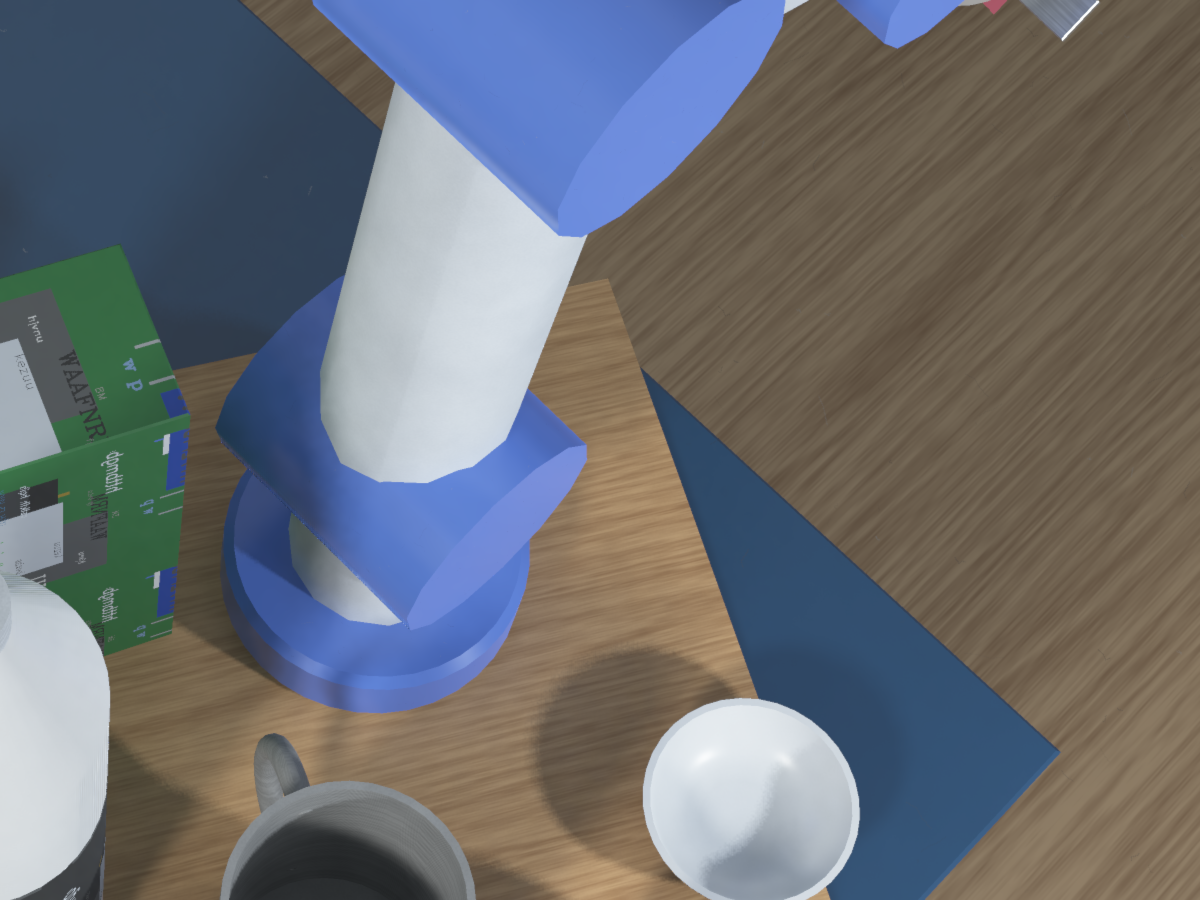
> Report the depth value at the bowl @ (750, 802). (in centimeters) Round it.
About 116 centimeters
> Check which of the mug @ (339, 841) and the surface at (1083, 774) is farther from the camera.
The surface at (1083, 774)
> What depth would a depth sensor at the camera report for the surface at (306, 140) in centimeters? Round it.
About 127 centimeters
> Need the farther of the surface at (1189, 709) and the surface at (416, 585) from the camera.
The surface at (1189, 709)
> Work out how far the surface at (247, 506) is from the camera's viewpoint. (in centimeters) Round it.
About 115 centimeters
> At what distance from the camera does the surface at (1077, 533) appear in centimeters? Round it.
About 205 centimeters
